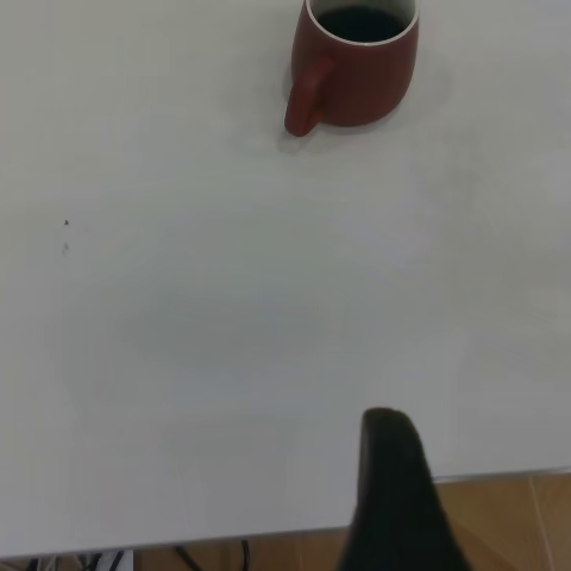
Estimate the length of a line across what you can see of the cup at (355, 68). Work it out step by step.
Physical span ≈ 9.2 cm
Edge pixels: (290, 68), (413, 68)
Apparent span = 413 - 290 = 123 px
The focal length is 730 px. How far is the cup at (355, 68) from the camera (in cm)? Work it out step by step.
Depth = focal length · physical span / apparent span = 730 · 9.2 / 123 = 54.6 cm
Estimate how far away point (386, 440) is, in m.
0.11
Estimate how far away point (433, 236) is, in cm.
54.3
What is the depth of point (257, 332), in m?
0.51
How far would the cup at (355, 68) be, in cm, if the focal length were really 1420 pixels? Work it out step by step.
Depth = focal length · physical span / apparent span = 1420 · 9.2 / 123 = 106.2 cm
